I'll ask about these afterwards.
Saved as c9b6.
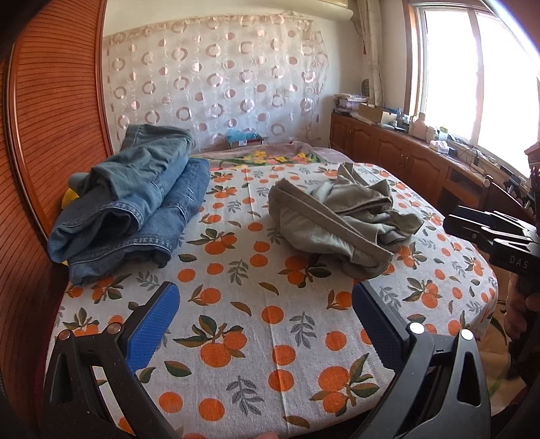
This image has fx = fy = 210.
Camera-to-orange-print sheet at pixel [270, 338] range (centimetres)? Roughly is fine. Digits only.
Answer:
17
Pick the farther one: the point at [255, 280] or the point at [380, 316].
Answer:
point at [255, 280]
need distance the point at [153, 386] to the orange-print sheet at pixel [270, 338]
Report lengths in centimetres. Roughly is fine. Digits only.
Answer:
12
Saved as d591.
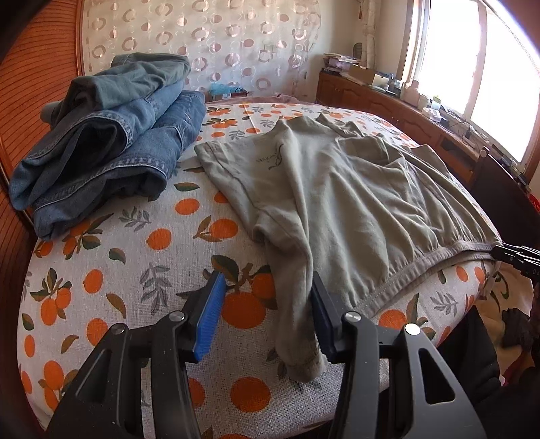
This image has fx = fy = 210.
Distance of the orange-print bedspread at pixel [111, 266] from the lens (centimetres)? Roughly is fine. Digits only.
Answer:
13
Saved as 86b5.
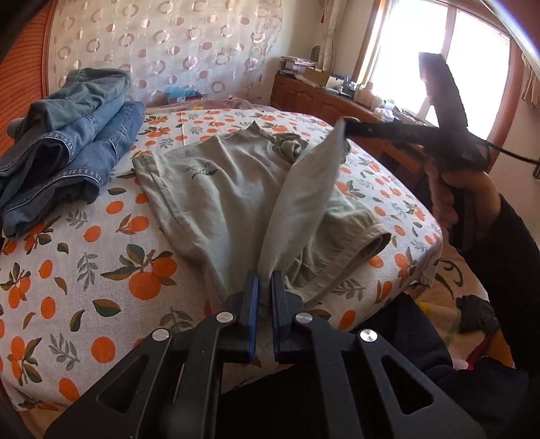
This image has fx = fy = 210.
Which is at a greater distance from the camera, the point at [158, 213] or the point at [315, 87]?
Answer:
point at [315, 87]
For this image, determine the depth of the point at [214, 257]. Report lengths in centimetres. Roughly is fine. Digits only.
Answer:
15
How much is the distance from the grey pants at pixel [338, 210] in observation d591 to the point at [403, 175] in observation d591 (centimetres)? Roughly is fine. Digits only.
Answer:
12
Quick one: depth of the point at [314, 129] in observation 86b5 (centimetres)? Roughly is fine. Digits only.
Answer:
45
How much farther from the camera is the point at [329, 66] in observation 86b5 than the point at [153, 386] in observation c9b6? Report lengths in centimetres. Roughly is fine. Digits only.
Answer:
154
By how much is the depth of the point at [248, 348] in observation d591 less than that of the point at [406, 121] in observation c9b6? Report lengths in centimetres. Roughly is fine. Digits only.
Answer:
131
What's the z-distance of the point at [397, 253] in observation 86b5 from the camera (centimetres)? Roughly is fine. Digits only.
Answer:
22
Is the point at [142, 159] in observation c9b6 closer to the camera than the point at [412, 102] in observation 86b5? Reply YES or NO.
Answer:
YES
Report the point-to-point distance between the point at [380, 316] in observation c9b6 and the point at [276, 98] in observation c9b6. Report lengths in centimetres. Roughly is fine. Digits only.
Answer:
222
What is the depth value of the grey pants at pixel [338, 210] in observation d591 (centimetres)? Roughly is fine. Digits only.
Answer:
17
